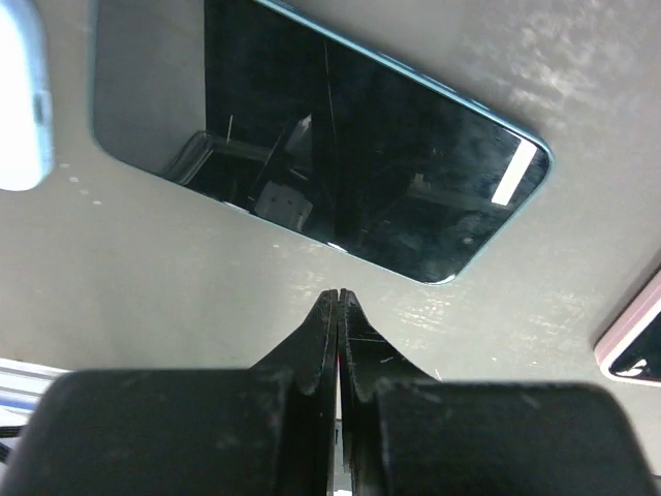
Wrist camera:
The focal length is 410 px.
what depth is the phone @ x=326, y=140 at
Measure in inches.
~5.4 inches
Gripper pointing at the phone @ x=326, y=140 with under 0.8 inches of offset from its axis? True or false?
false
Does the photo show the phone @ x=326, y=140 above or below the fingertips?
above
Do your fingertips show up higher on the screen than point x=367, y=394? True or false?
true
